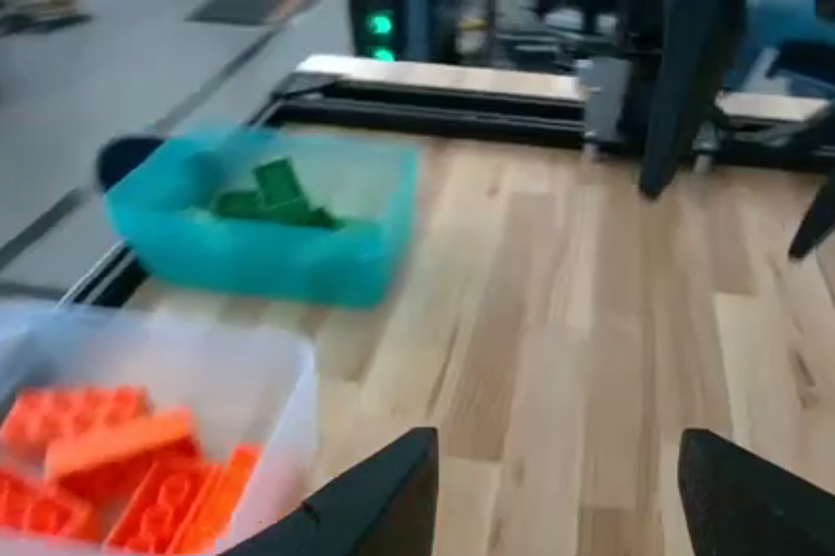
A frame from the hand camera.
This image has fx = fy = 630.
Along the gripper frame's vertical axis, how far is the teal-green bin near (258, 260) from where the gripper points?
1.1 in down.
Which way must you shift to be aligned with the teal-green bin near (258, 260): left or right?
left
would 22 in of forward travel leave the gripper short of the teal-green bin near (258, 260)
No.
